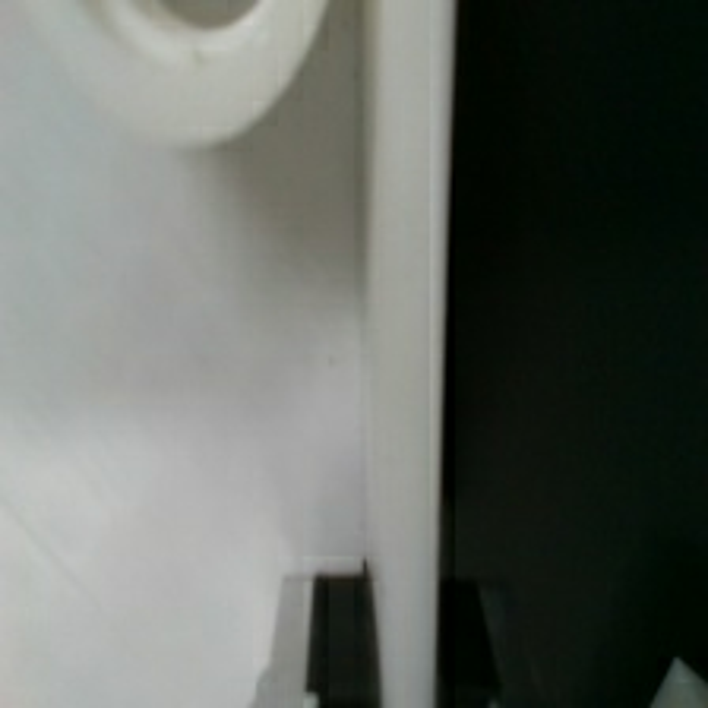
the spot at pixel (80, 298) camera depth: 4 in
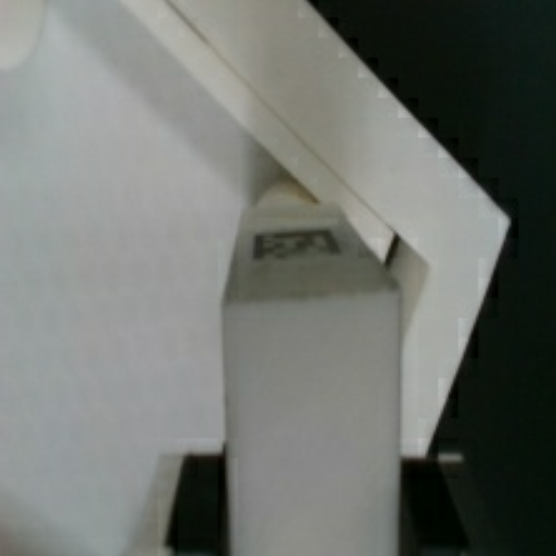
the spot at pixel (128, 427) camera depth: 7 in
